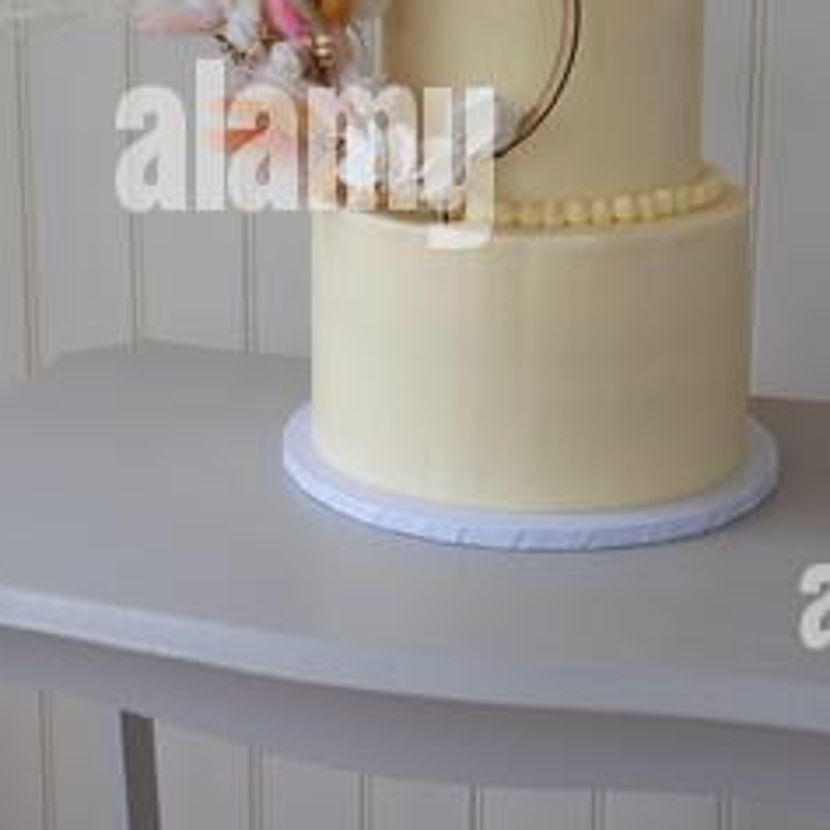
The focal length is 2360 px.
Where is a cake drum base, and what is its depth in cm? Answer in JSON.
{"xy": [534, 523], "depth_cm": 119.4}
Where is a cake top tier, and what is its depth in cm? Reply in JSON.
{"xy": [516, 40], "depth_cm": 119.6}
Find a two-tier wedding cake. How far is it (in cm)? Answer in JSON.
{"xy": [565, 250], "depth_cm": 117.6}
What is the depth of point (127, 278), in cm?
168.4
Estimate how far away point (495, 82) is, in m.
1.202
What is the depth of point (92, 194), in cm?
167.8
